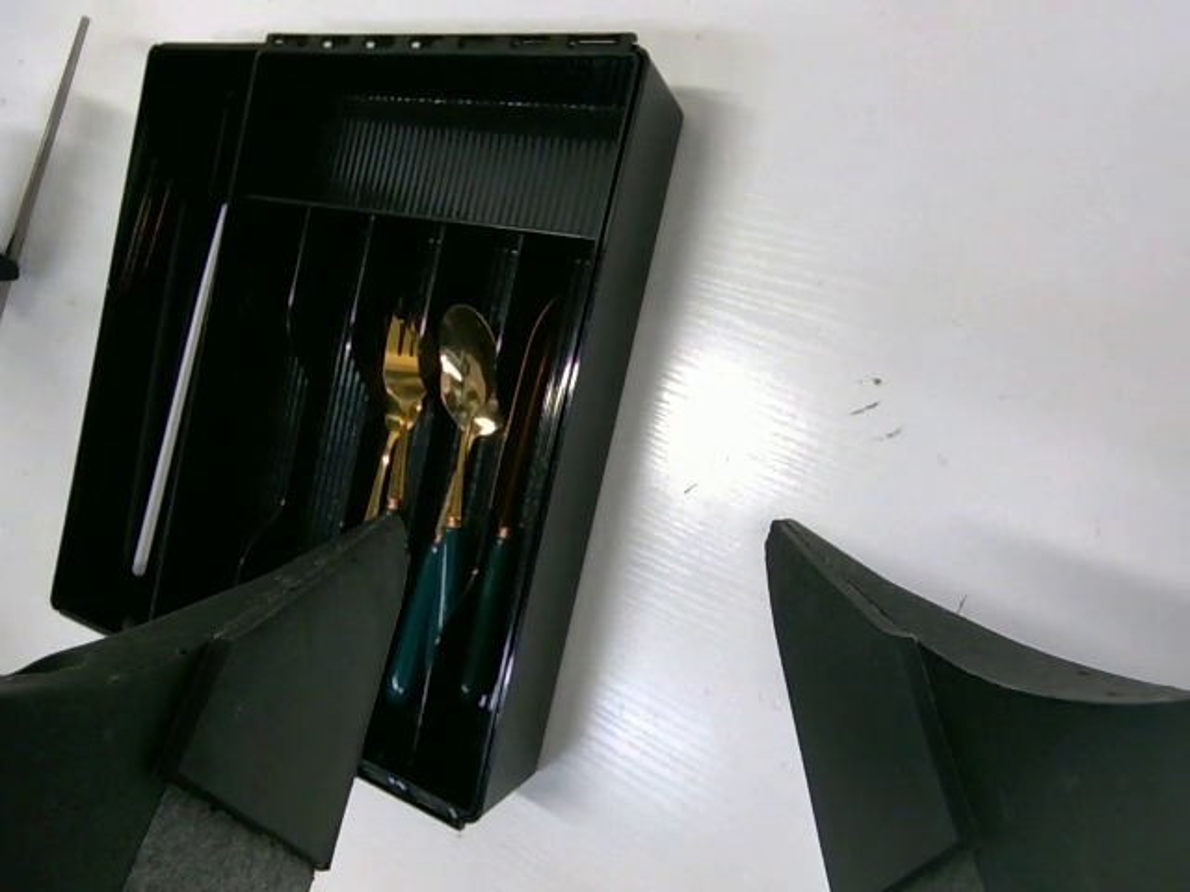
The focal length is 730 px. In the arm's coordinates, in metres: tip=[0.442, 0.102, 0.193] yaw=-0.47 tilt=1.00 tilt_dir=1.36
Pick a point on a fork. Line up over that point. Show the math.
Fork: pixel (402, 376)
Going straight down, the gripper lands at: (756, 517)
Gap right in the picture ≈ -0.166 m
Gap up in the picture ≈ 0.067 m
Picture right, in the arm's axes = (cos(yaw), sin(yaw)) = (cos(-0.47), sin(-0.47)) = (0.892, -0.453)
Picture up, in the arm's axes = (-sin(yaw), cos(yaw)) = (0.453, 0.892)
Move = gap right * picture right + gap up * picture up = -0.166 * (0.892, -0.453) + 0.067 * (0.453, 0.892) = (-0.118, 0.135) m
Goal = tip + move = (0.442, 0.102) + (-0.118, 0.135) = (0.324, 0.237) m
Length of the move = sqrt((-0.118)^2 + 0.135^2) = 0.179 m
Lined up already (within 0.02 m)? 0.179 >= 0.02, so no
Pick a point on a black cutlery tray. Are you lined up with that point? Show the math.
Black cutlery tray: pixel (411, 177)
Going straight down, the gripper lands at: (756, 517)
Gap right in the picture ≈ -0.176 m
Gap up in the picture ≈ 0.176 m
Picture right, in the arm's axes = (cos(yaw), sin(yaw)) = (cos(-0.47), sin(-0.47)) = (0.892, -0.453)
Picture up, in the arm's axes = (-sin(yaw), cos(yaw)) = (0.453, 0.892)
Move = gap right * picture right + gap up * picture up = -0.176 * (0.892, -0.453) + 0.176 * (0.453, 0.892) = (-0.077, 0.237) m
Goal = tip + move = (0.442, 0.102) + (-0.077, 0.237) = (0.365, 0.339) m
Length of the move = sqrt((-0.077)^2 + 0.237^2) = 0.249 m
Lined up (within 0.02 m)? 0.249 >= 0.02, so no
